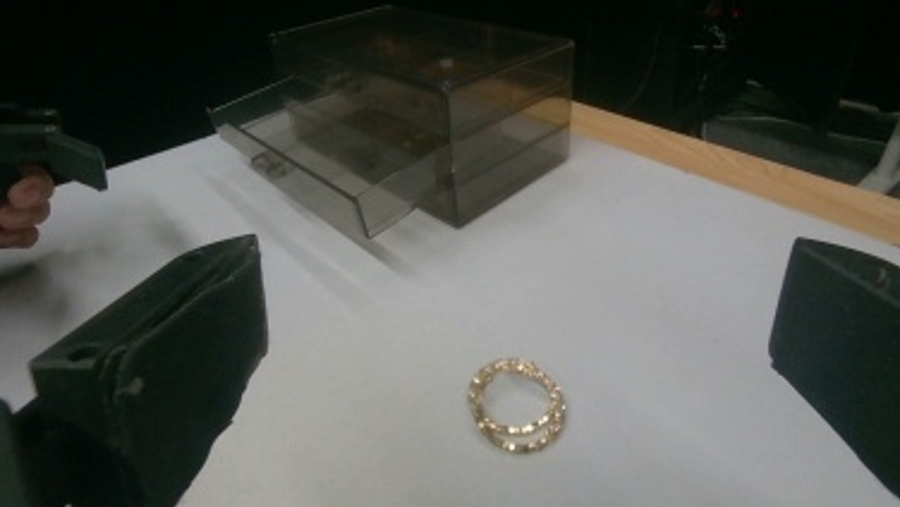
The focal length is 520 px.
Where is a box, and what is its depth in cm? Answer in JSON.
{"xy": [410, 118], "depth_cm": 35.8}
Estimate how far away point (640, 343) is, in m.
0.28
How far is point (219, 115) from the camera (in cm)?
44.7
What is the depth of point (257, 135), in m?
0.49
